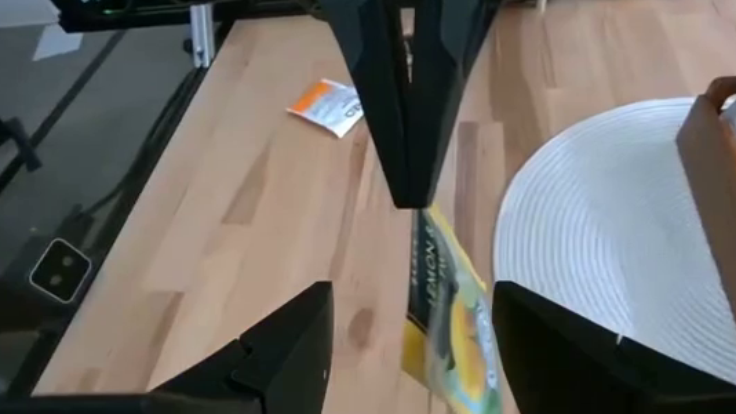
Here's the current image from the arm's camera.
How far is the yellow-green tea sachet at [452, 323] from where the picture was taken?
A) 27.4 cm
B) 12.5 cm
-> B
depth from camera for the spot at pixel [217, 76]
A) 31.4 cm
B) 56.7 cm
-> B
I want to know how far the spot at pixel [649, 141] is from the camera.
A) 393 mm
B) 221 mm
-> A
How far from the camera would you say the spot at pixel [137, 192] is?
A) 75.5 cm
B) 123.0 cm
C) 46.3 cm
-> C
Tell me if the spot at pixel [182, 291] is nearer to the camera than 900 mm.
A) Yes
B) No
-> A
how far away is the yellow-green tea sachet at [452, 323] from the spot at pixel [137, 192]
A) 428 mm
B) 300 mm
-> A
